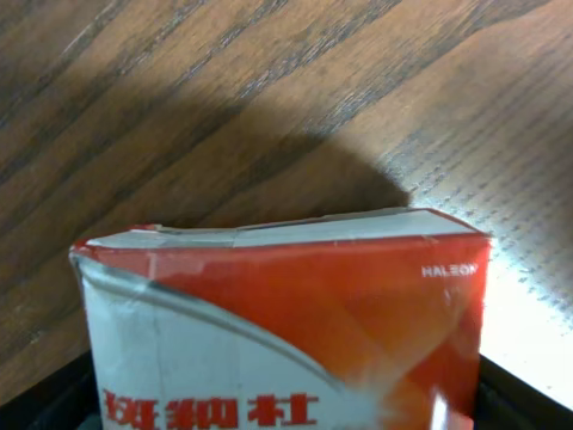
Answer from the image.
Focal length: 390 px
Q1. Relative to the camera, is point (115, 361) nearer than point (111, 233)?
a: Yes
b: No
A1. a

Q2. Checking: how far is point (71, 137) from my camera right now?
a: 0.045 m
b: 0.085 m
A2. b

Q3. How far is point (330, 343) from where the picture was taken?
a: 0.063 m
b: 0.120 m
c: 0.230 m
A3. a

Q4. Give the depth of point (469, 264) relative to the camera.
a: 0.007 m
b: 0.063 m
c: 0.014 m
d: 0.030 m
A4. b

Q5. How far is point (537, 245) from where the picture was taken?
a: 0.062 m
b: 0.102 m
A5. b

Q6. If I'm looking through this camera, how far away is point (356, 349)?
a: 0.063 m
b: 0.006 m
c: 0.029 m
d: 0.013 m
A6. a

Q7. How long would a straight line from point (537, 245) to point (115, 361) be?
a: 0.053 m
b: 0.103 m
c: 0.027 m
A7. b

